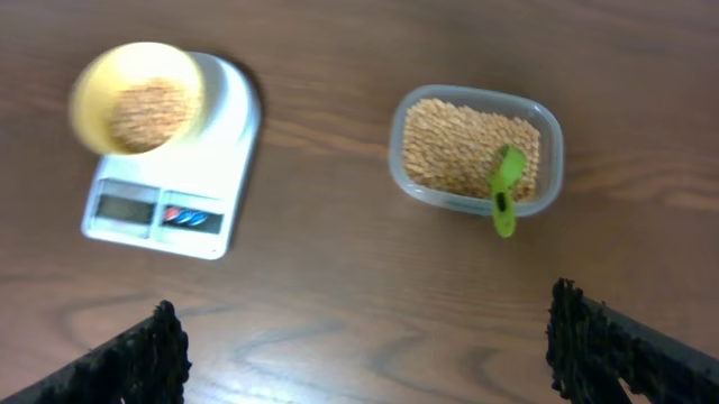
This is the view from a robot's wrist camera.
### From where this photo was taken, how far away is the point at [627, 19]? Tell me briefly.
I'd estimate 46.2 centimeters.

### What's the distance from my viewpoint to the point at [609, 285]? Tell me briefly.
Depth: 38.2 centimeters.

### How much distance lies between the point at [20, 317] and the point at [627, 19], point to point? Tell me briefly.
They're about 78.2 centimeters apart.

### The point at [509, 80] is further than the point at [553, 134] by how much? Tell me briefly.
Something like 9.3 centimeters.

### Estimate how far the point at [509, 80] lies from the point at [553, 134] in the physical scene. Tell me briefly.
I'd say 12.5 centimeters.

